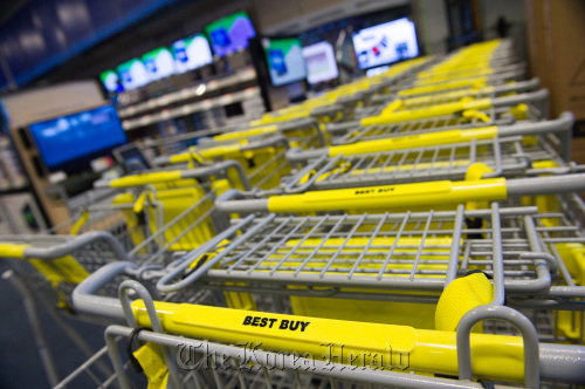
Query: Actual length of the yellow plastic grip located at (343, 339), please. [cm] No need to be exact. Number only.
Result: 38
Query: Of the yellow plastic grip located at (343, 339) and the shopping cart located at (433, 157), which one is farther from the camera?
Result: shopping cart
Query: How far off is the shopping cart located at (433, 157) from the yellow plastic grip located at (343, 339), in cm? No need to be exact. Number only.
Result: 56
